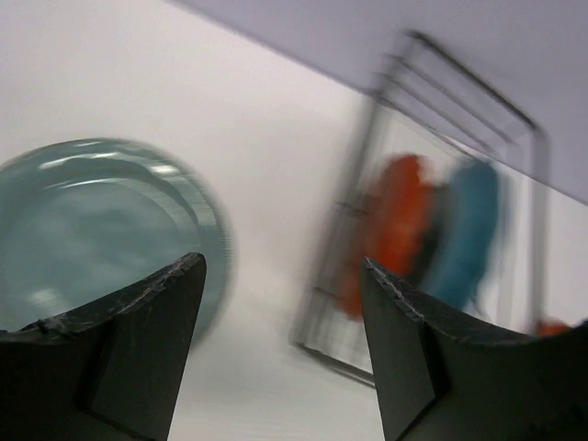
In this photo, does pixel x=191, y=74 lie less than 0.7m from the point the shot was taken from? yes
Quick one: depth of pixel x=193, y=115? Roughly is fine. 0.41m
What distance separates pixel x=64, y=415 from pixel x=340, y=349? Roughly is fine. 0.37m
